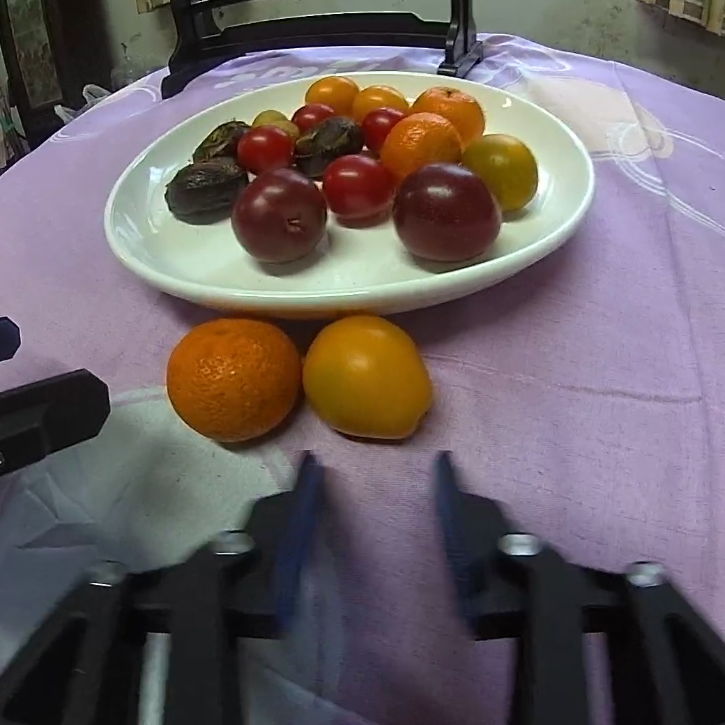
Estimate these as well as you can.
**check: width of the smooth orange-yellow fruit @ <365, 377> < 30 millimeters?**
No.

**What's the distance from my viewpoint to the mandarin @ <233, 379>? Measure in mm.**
120 millimeters.

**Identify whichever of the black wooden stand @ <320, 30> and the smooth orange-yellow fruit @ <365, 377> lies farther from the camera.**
The black wooden stand.

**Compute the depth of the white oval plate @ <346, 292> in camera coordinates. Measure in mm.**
125 millimeters.

